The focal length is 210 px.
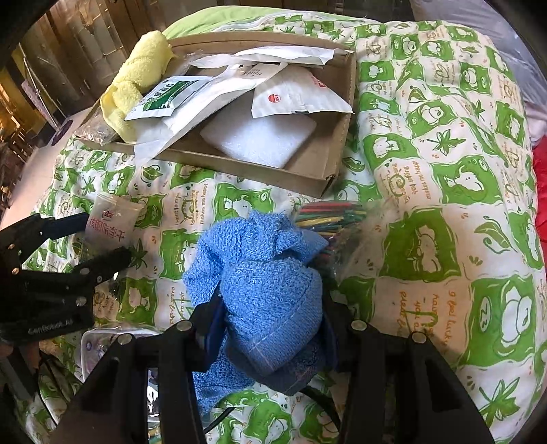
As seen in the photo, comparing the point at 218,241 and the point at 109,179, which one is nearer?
the point at 218,241

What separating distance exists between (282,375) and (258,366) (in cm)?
1.2

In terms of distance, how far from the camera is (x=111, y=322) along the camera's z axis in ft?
0.384

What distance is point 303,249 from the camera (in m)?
0.085

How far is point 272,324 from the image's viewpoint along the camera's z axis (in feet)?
0.222

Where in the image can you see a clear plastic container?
(99, 345)

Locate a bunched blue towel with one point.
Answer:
(270, 290)

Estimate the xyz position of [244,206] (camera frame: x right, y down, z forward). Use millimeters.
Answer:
(-18, -16, 139)

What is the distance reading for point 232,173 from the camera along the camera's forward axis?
14.6 cm

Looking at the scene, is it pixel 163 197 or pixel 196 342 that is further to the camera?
pixel 163 197

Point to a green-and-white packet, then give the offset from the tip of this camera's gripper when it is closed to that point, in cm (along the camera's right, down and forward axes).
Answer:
(164, 99), offset (-9.3, -15.1, 1.1)

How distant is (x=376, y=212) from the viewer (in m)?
0.113

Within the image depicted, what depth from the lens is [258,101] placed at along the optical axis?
0.464 feet

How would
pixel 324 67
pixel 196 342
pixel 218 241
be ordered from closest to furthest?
pixel 196 342 → pixel 218 241 → pixel 324 67

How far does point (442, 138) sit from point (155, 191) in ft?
0.702

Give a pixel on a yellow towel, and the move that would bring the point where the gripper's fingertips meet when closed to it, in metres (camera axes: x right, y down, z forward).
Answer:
(137, 79), offset (-0.143, -0.198, 0.016)

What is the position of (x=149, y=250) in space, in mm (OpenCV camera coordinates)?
(-86, 14, 132)

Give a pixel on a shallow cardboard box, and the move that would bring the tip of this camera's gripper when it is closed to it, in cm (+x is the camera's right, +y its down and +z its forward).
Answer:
(308, 178), offset (2.1, -6.8, -0.8)

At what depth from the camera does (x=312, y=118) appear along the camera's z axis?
15.6cm

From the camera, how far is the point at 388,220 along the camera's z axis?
10.4 cm

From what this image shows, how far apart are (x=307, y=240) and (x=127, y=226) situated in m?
0.138

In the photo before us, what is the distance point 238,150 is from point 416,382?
0.165 metres
